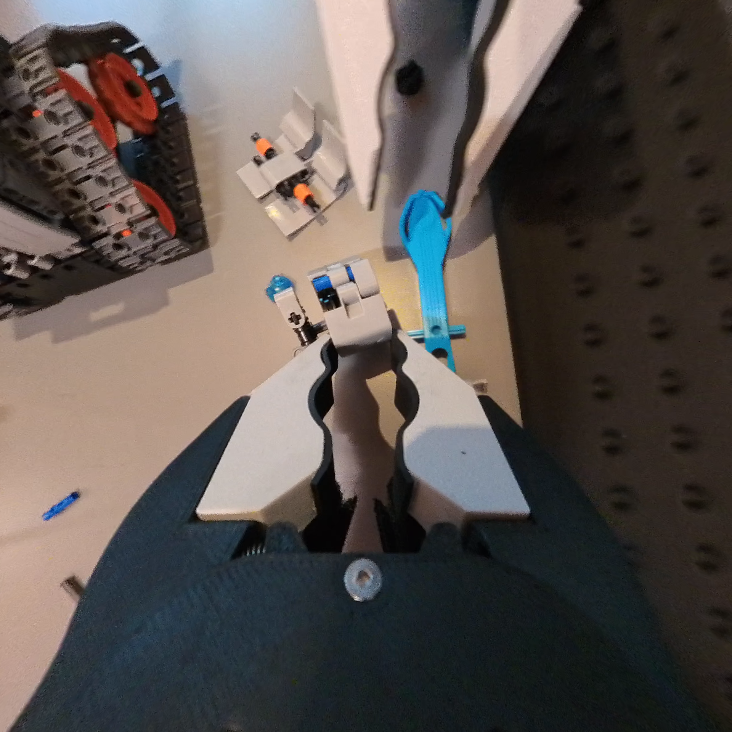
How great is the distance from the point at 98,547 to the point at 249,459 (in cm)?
19.2

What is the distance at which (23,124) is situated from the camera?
0.415 feet

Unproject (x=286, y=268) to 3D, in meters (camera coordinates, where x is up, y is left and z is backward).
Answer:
(0.056, 0.046, -0.178)

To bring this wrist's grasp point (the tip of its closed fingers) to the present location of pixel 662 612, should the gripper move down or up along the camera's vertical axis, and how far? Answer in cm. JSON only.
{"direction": "down", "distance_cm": 10.6}

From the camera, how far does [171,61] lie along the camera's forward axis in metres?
0.207

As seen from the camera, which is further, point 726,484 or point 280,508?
point 726,484

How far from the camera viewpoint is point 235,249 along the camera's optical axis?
0.185 metres

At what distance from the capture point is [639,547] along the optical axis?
116mm

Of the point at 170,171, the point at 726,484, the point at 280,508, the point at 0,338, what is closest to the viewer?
the point at 280,508

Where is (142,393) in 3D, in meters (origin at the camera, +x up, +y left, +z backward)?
(-0.017, 0.137, -0.188)

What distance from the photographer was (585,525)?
0.198 feet

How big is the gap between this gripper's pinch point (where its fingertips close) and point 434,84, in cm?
14.7

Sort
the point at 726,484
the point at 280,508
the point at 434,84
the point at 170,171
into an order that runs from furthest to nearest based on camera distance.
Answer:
the point at 170,171 > the point at 434,84 > the point at 726,484 > the point at 280,508

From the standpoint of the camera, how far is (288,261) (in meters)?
0.178

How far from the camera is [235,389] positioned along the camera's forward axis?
0.177 meters

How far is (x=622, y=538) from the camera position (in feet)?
0.387

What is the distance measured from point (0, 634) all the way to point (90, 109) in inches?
12.03

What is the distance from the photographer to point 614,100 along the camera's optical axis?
13.2 cm

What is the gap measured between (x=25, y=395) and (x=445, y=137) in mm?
308

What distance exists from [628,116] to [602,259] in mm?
63

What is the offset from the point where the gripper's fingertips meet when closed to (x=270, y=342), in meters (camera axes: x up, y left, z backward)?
(-0.002, 0.055, -0.024)

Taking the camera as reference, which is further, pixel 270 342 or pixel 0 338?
pixel 0 338

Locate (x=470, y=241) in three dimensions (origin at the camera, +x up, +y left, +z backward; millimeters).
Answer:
(64, -54, -159)

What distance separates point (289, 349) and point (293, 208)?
8.2 centimetres

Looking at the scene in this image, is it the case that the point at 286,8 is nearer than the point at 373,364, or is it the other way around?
the point at 373,364

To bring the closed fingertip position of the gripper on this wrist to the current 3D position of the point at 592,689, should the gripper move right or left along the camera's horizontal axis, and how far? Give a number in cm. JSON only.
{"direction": "right", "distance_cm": 2.9}

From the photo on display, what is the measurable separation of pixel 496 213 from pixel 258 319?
0.138 m
